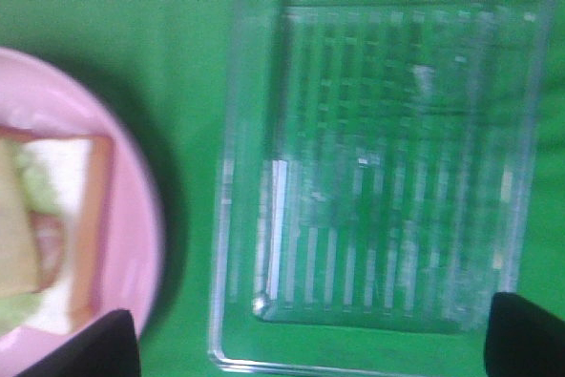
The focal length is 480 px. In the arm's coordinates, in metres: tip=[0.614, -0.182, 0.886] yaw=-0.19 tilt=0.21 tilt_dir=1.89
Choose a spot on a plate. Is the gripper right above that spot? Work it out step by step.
Plate: pixel (40, 99)
Where the gripper would land: (322, 221)
Error right in the image ≈ -0.160 m
Error up in the image ≈ 0.063 m
Image right, in the arm's axes = (cos(yaw), sin(yaw)) = (cos(-0.19), sin(-0.19)) = (0.982, -0.189)
Image up, in the arm's axes = (-sin(yaw), cos(yaw)) = (0.189, 0.982)
Move = error right × image right + error up × image up = -0.160 × (0.982, -0.189) + 0.063 × (0.189, 0.982) = (-0.145, 0.092) m
New position = tip + move = (0.614, -0.182) + (-0.145, 0.092) = (0.469, -0.090) m
Length of the move = √((-0.145)² + 0.092²) = 0.172 m
Lined up (within 0.02 m)? 0.172 ≥ 0.02, so no
